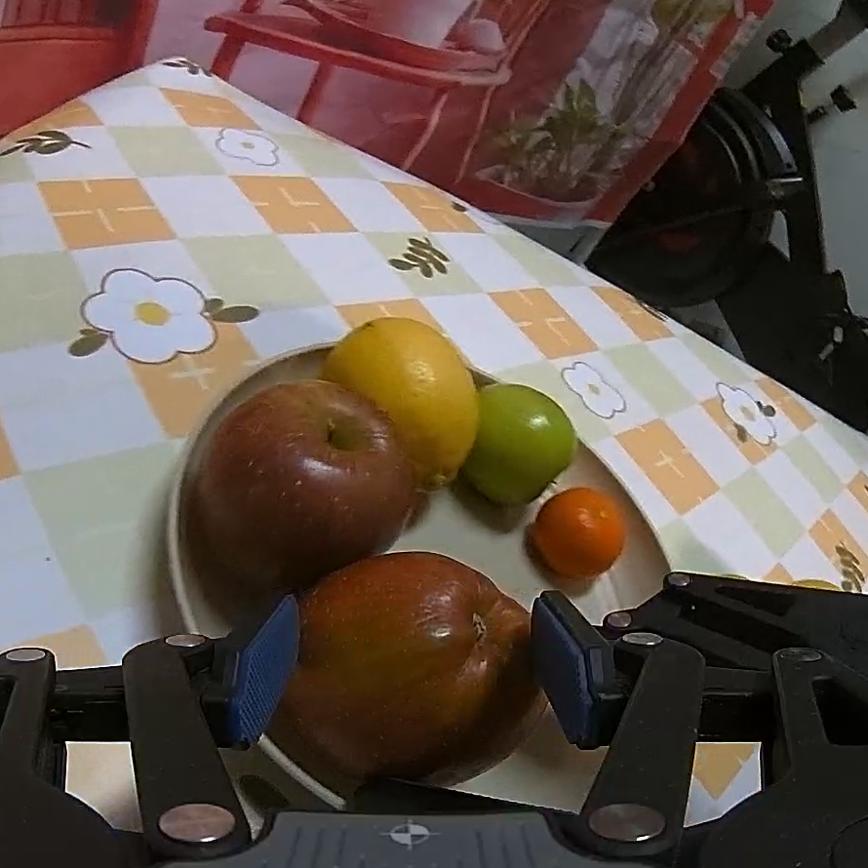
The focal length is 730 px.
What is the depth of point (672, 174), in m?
1.351
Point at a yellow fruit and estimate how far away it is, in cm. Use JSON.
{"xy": [402, 364], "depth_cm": 24.4}
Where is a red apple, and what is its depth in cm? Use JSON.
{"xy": [304, 483], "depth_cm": 18.7}
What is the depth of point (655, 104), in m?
1.128
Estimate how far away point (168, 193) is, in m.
0.342
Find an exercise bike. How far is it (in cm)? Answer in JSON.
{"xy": [689, 241], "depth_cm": 137.7}
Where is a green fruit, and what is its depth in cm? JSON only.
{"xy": [526, 439], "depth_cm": 27.1}
